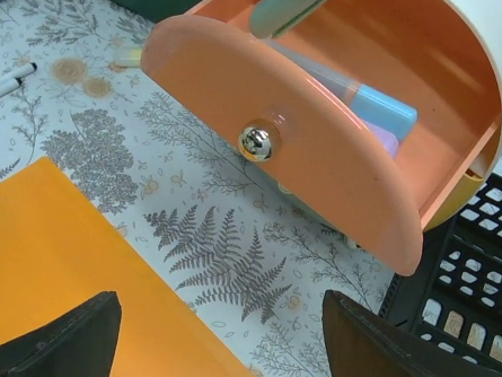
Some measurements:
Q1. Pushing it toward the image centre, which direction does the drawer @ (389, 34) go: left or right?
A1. left

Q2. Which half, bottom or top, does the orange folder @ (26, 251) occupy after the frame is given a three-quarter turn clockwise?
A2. bottom

